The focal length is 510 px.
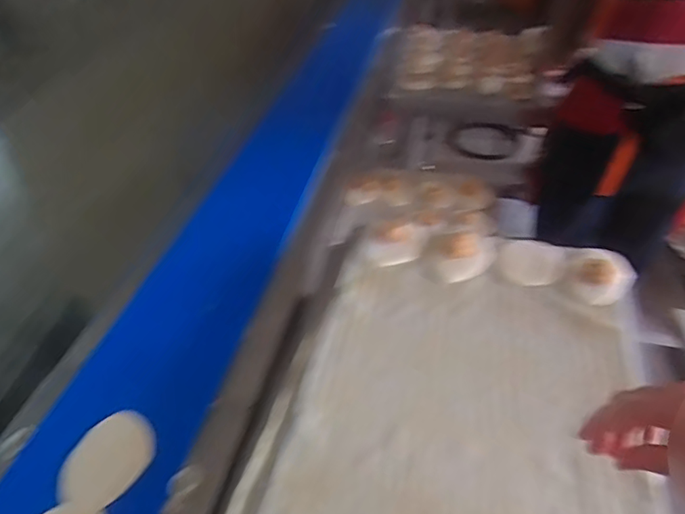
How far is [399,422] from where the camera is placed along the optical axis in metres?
0.56

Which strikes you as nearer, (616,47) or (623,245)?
(616,47)

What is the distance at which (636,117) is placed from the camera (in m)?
1.03

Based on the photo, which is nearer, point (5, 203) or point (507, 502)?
point (507, 502)

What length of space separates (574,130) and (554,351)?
2.202 feet

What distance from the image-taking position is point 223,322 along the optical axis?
94.2cm

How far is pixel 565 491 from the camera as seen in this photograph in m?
0.51

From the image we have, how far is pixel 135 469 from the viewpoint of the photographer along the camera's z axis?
0.61m

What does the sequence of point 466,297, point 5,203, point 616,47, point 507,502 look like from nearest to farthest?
point 507,502
point 466,297
point 616,47
point 5,203

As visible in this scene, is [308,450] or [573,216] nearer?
[308,450]

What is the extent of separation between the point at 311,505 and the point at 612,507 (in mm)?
298

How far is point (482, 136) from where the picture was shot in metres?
2.75

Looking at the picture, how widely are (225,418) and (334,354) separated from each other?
0.17 metres

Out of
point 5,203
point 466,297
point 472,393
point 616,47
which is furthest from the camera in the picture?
point 5,203

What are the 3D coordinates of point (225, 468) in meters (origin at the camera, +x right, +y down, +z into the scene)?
(-0.144, 0.261, 0.627)

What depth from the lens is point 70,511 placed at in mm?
574

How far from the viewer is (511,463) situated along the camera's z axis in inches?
20.70

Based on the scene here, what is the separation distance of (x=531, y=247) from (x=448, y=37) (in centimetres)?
123.1

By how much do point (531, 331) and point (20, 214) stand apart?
1.47 m

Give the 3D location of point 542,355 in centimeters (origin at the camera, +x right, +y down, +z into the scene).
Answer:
(25.7, 12.6, 65.2)

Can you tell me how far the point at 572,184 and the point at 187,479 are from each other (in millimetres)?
1147

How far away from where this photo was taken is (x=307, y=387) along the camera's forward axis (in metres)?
0.59

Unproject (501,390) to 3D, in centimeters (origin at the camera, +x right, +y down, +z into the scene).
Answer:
(19.0, 16.0, 60.7)
